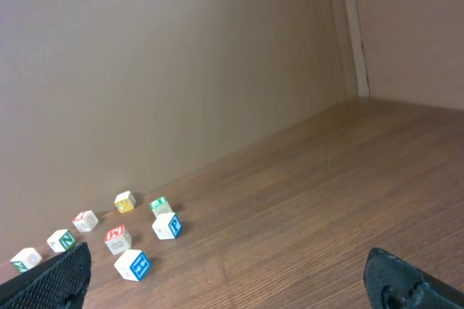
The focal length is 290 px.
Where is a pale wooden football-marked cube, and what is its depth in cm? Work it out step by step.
Location: (132, 265)
Edges: (122, 277), (143, 253)
Apparent size = √((143 - 122)² + (277 - 253)²) = 32 px
Real size ≈ 4.5 cm
Depth = focal length · real size / apparent size = 290 · 4.5 / 32 = 40.8 cm
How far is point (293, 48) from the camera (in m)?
0.625
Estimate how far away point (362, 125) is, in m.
0.563
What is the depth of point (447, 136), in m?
0.434
